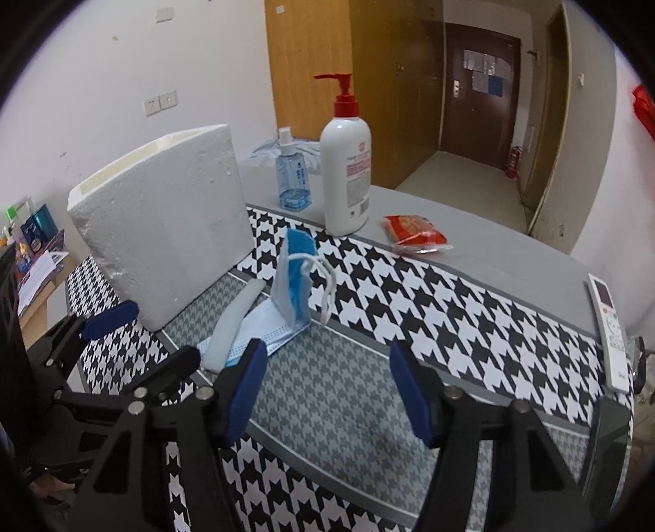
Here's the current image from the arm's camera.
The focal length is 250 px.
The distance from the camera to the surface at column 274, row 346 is 0.205 meters.
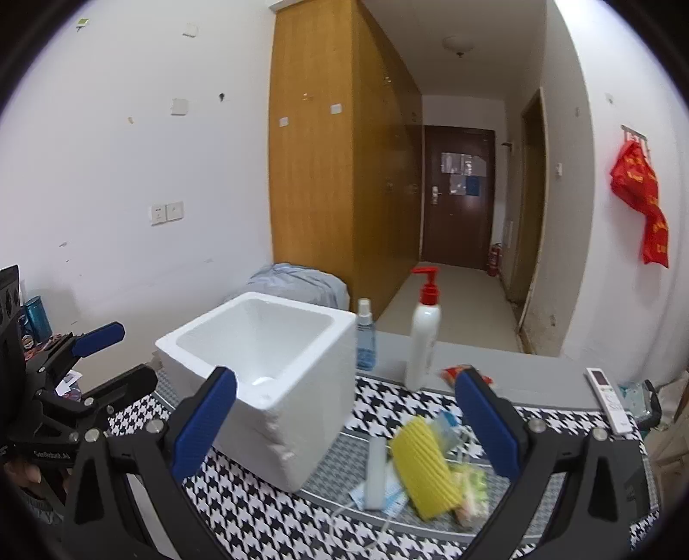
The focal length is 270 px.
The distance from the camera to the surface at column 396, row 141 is 2.039 meters.
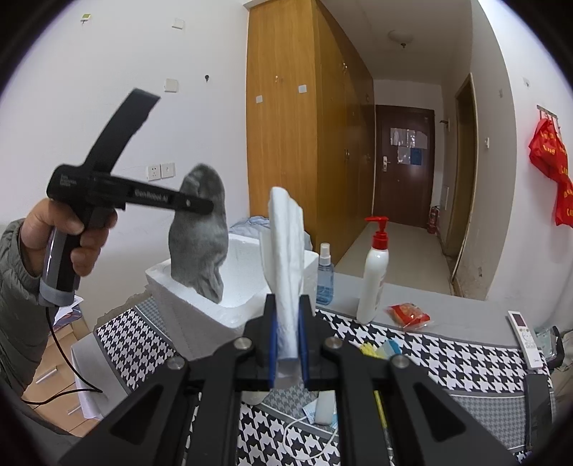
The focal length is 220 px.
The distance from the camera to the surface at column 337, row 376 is 0.067 meters.
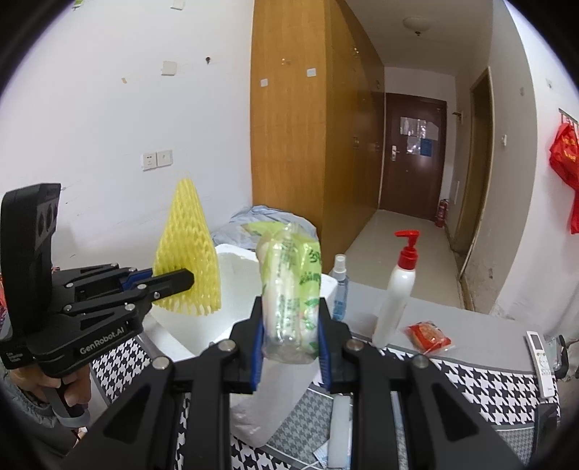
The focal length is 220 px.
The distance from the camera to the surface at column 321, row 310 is 0.106 meters.
